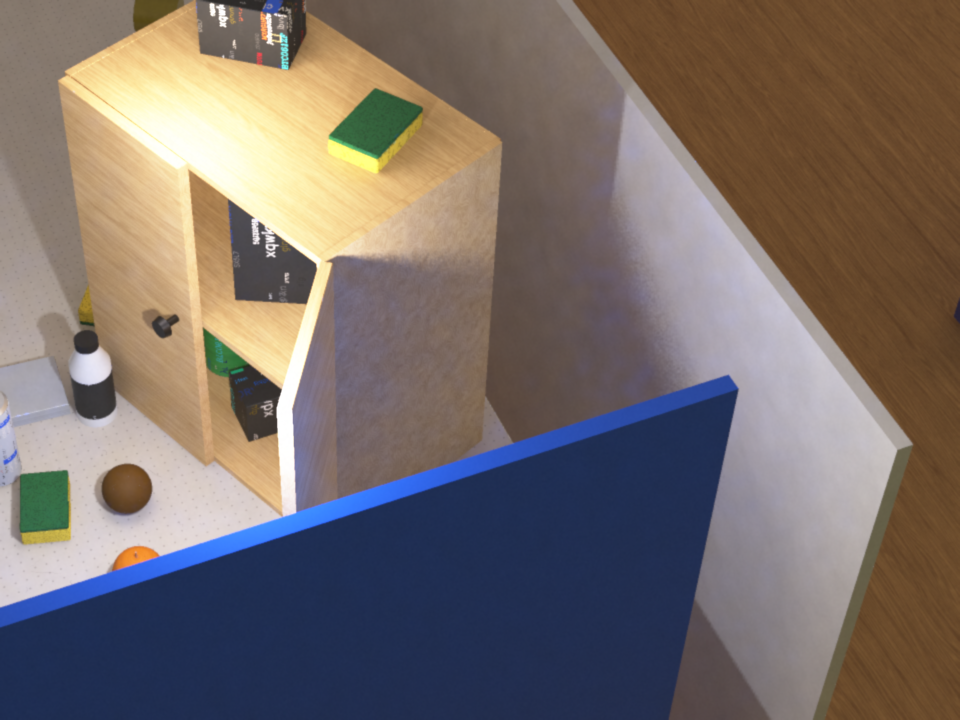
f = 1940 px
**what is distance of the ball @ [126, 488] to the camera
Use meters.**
Approximately 2.35 metres.

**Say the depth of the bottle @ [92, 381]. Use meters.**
Approximately 2.42 metres.

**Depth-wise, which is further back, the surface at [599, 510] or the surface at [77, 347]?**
The surface at [77, 347].

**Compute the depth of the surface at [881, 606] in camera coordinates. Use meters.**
Approximately 3.19 metres.

